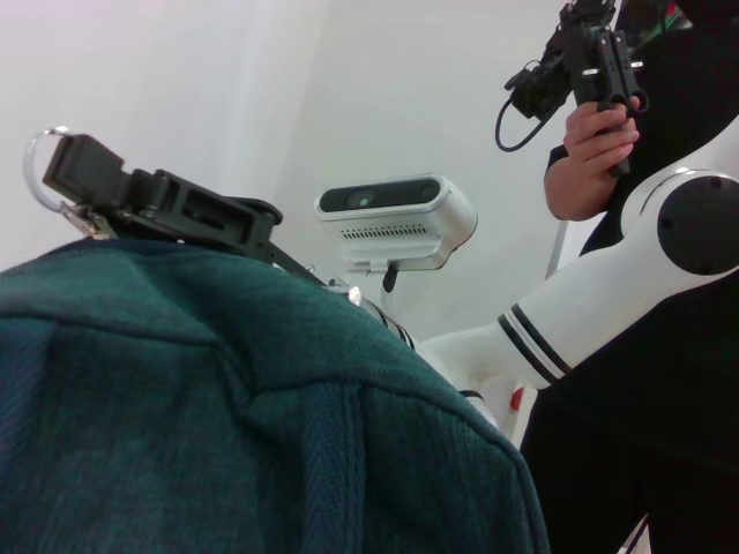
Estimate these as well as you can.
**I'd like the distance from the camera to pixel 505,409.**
145 centimetres

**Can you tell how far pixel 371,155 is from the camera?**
149 centimetres

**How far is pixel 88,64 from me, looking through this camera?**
73 centimetres

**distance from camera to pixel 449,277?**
148 centimetres

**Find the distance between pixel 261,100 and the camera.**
124 centimetres

